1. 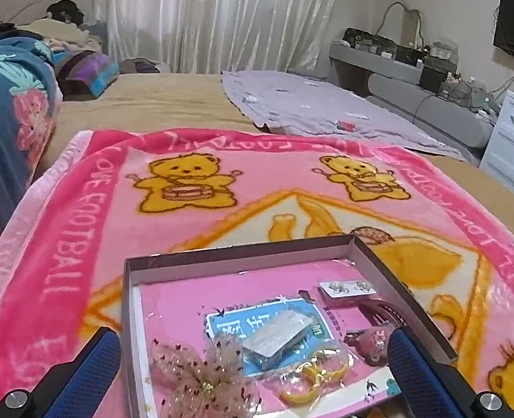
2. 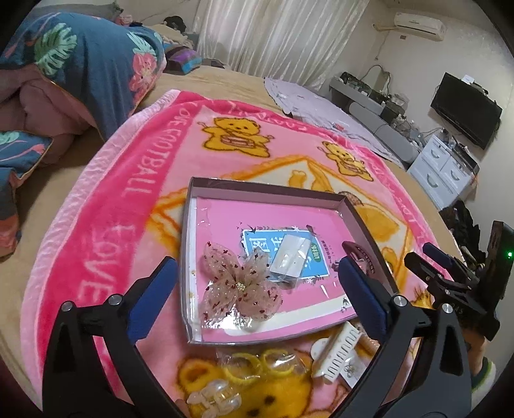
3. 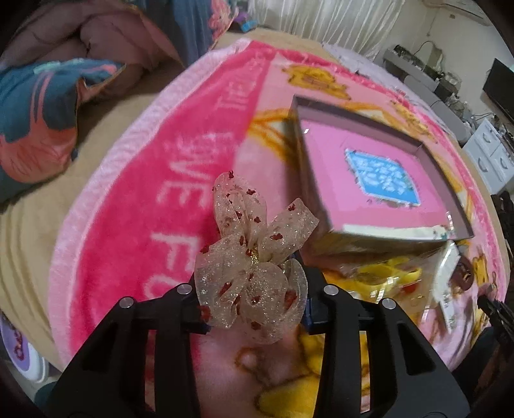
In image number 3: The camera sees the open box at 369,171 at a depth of 23.5 cm.
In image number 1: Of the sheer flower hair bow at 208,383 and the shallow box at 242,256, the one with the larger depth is the shallow box.
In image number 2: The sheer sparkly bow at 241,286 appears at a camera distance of 19.6 cm.
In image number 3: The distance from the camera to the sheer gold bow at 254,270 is 8.4 cm.
